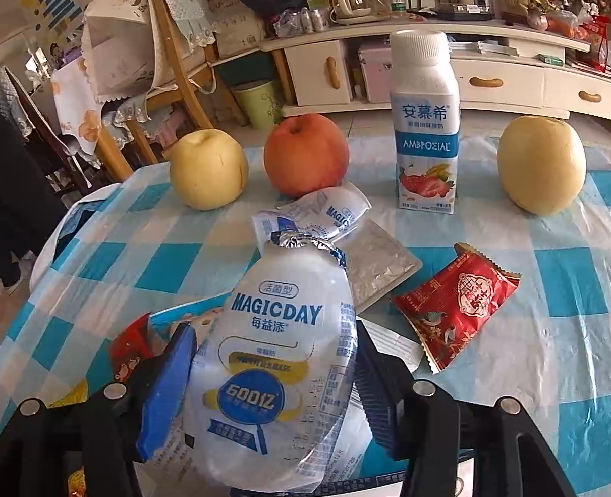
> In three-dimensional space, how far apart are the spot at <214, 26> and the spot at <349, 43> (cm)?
65.8
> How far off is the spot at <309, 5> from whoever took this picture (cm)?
106.2
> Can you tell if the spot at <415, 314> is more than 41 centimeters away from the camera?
No.
